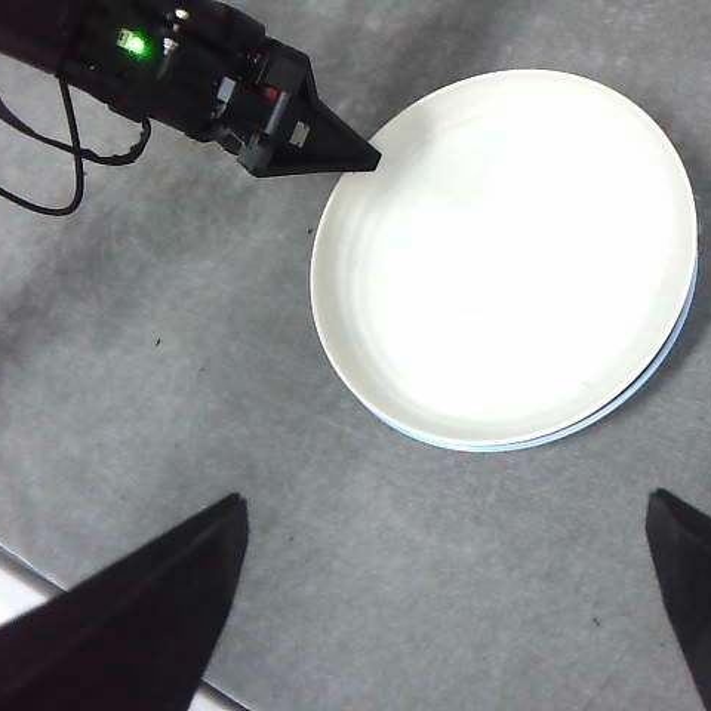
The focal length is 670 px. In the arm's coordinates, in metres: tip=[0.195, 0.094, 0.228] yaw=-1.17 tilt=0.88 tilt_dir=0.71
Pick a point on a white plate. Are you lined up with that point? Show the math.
White plate: pixel (502, 252)
Going straight down, the gripper lands at: (607, 612)
Gap right in the picture ≈ -0.036 m
Gap up in the picture ≈ 0.188 m
Picture right, in the arm's axes = (cos(yaw), sin(yaw)) = (cos(-1.17), sin(-1.17)) = (0.390, -0.921)
Picture up, in the arm's axes = (-sin(yaw), cos(yaw)) = (0.921, 0.390)
Move = gap right × picture right + gap up × picture up = -0.036 × (0.390, -0.921) + 0.188 × (0.921, 0.390) = (0.159, 0.106) m
Target = tip + move = (0.195, 0.094) + (0.159, 0.106) = (0.354, 0.200) m
Distance to move = √(0.159² + 0.106²) = 0.191 m
Lined up (within 0.02 m)? 0.191 ≥ 0.02, so no
